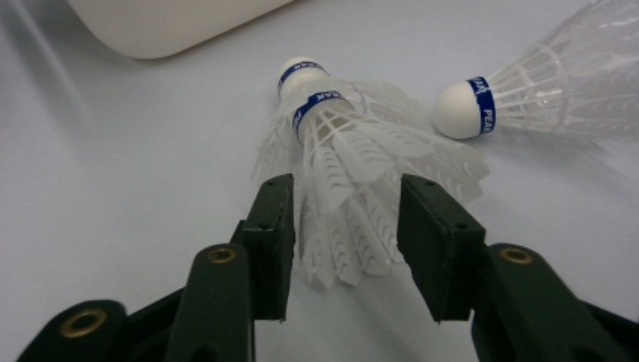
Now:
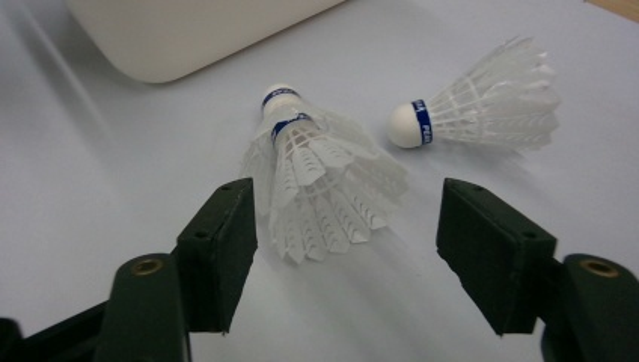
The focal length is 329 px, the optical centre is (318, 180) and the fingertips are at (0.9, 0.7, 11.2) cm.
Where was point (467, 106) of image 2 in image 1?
[547, 83]
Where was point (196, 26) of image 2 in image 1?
out of view
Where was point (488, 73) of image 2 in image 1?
[578, 38]
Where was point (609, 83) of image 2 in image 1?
out of view
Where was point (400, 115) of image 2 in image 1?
[452, 96]
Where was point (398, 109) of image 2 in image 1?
[450, 89]
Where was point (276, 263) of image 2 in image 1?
[300, 287]
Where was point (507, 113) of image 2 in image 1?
[605, 92]
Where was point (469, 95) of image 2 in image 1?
[550, 69]
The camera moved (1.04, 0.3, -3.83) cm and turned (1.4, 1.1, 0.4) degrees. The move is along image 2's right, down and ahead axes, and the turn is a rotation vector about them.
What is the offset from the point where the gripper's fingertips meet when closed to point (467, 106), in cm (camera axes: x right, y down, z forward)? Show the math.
Same point in image 1: (547, 83)
Lens distortion: small
Corrected for the turn = (547, 83) rotated by (-1.4, -1.1, -0.4) degrees = (536, 91)
Shift in x = 536 - 467 = 69 px
Pixels from centre = 536 - 318 = 218 px
Depth = (focal length * move right - pixels from centre * move ahead) / shift = (329 * 1.04 - 218 * (-3.83)) / 69 = (342.16 - (-834.94)) / 69 = 1177.1 / 69 = 17.1 cm
Right of the camera = (x - centre x) * depth / focal length = (467 - 318) * 17.1 / 329 = 7.7 cm
Down from the camera = (y - centre y) * depth / focal length = (106 - 180) * 17.1 / 329 = -3.8 cm
Offset = (right, down, depth) - fingertips = (7.7, -3.8, 17.1) - (0.9, 0.7, 11.2) = (6.8, -4.5, 5.9) cm
Would the fingertips close on that exact spot? no
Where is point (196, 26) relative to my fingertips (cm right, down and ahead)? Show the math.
Same point in image 1: out of view, so can't triangulate
Estimated depth: about 20.1 cm
Right of the camera = (x - centre x) * depth / focal length = (196 - 318) * 20.1 / 329 = -7.5 cm
Down from the camera = (y - centre y) * depth / focal length = (26 - 180) * 20.1 / 329 = -9.4 cm
Offset = (right, down, depth) - fingertips = (-7.5, -9.4, 20.1) - (0.9, 0.7, 11.2) = (-8.4, -10.1, 8.9) cm
Would the fingertips close on that exact spot? no
